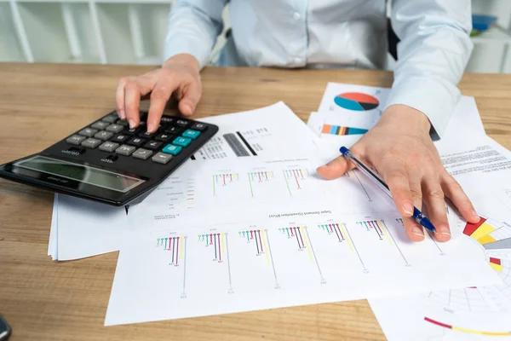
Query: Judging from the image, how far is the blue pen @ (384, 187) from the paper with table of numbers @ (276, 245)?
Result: about 0.123 m
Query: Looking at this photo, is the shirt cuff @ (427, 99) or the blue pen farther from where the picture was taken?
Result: the shirt cuff
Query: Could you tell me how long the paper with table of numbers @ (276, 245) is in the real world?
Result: about 0.283 m
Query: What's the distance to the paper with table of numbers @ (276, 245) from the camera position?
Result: about 0.484 m
